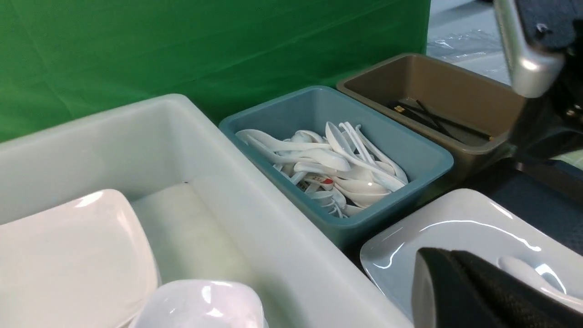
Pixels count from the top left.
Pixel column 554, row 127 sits 30.8 cm from the camera.
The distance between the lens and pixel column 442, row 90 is 81.7 cm.
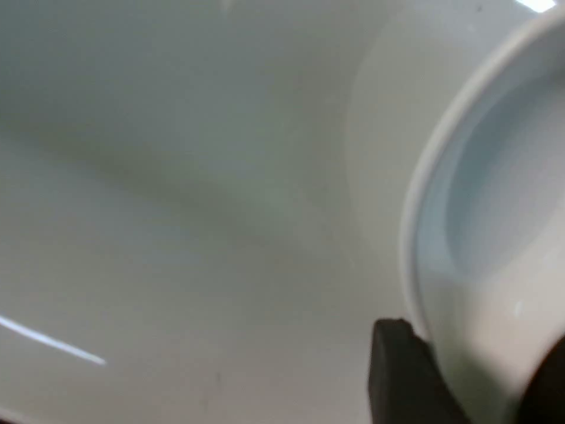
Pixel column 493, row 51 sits 10.7 cm from the camera.
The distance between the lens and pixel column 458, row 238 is 11.5 cm.
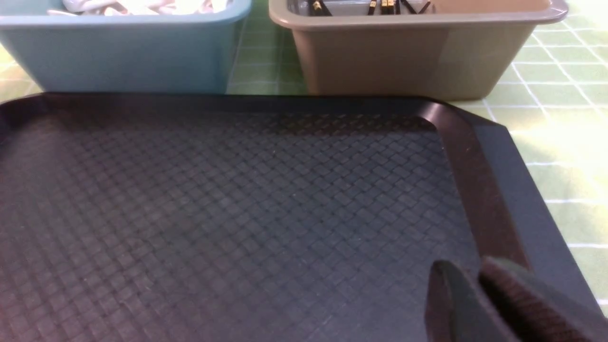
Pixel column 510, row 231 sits 24.7 cm from the camera.
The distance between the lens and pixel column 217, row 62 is 36.9 cm.
